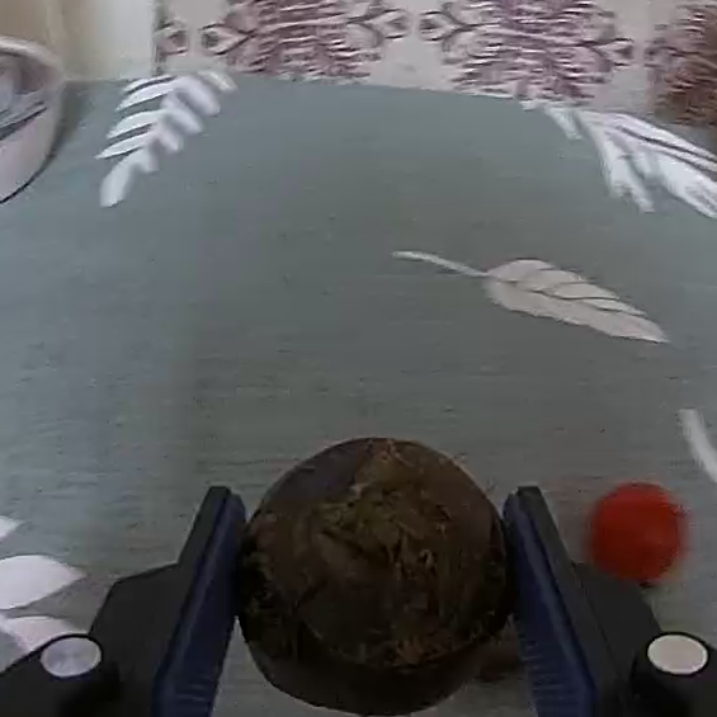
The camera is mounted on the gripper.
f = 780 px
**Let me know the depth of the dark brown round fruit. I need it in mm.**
101

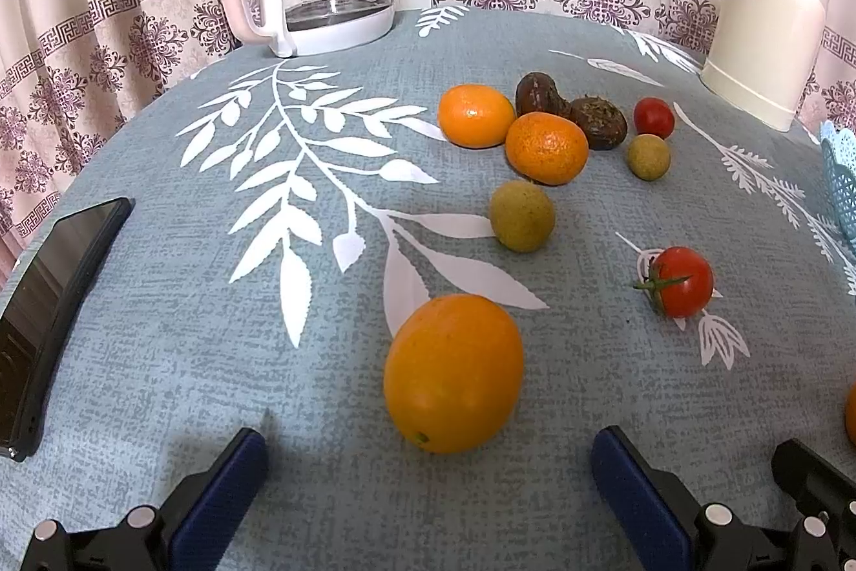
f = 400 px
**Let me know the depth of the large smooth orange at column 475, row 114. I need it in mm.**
181

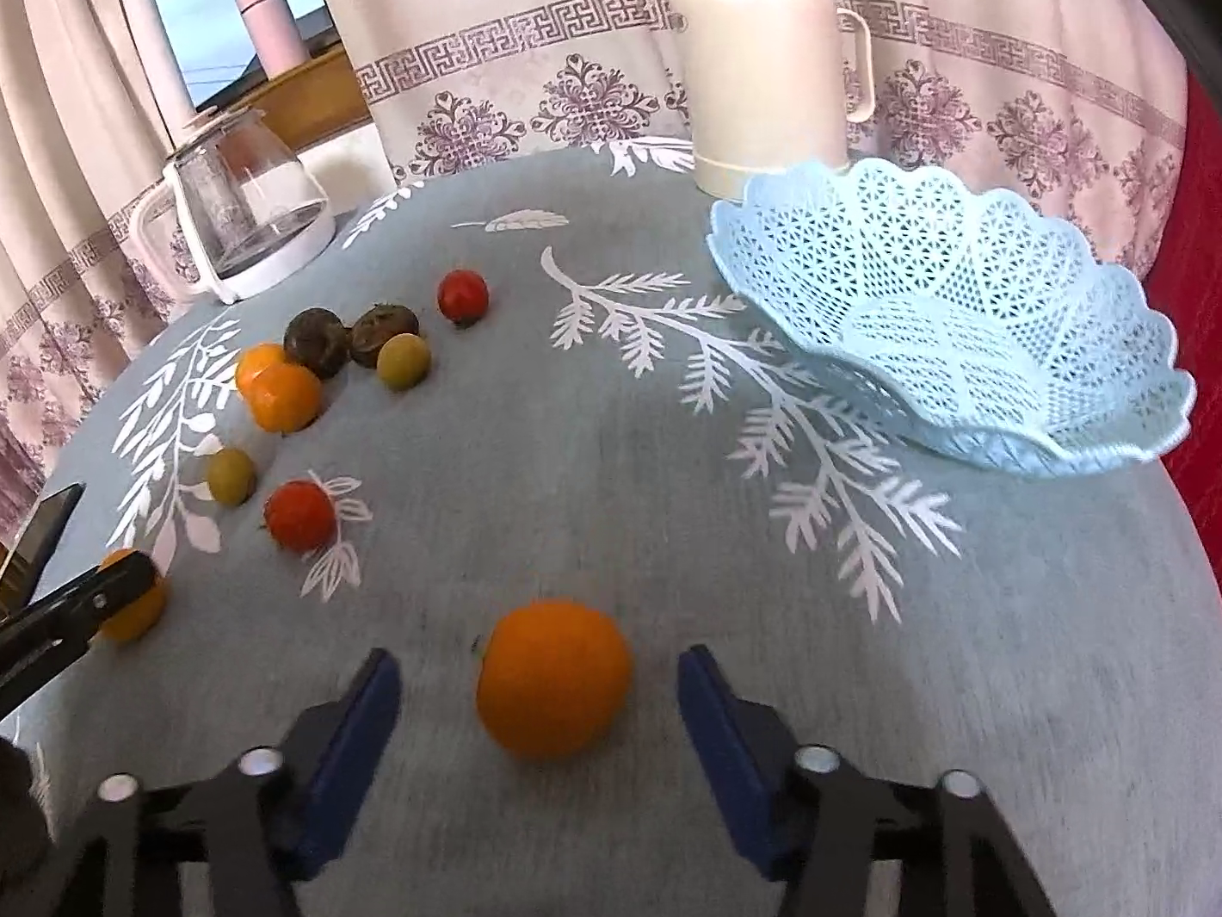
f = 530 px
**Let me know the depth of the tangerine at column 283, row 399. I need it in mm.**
235

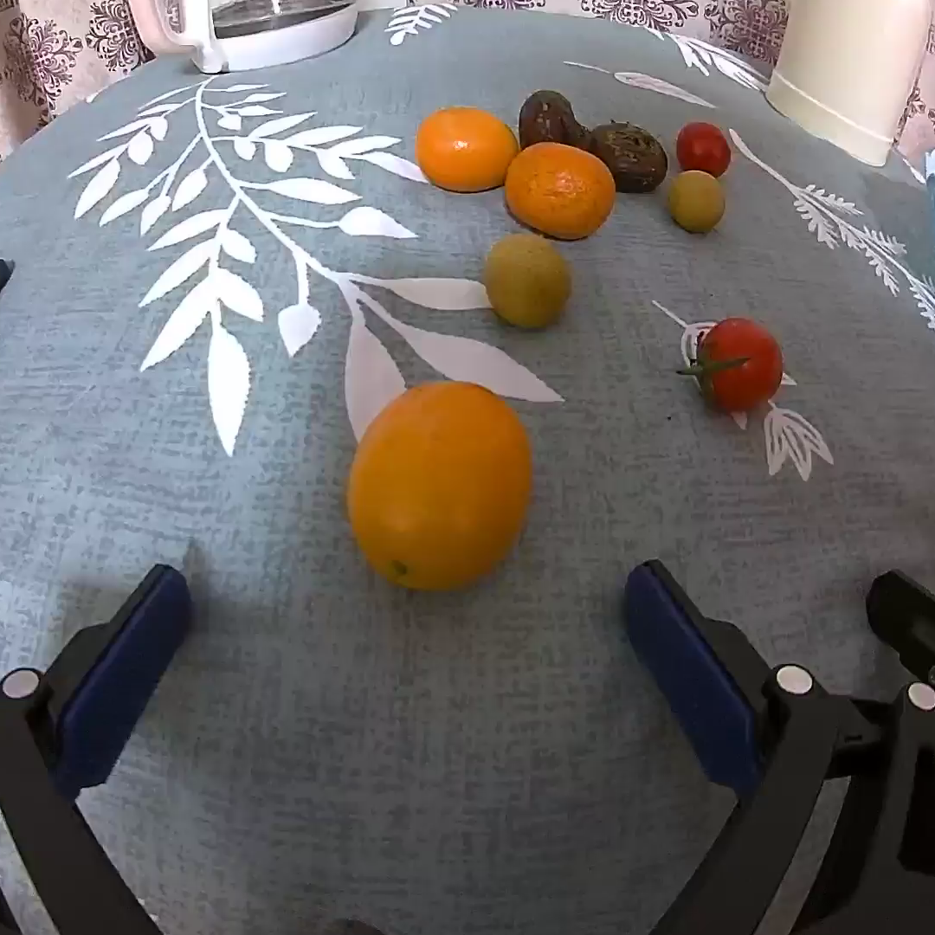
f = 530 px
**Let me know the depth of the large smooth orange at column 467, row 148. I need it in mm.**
183

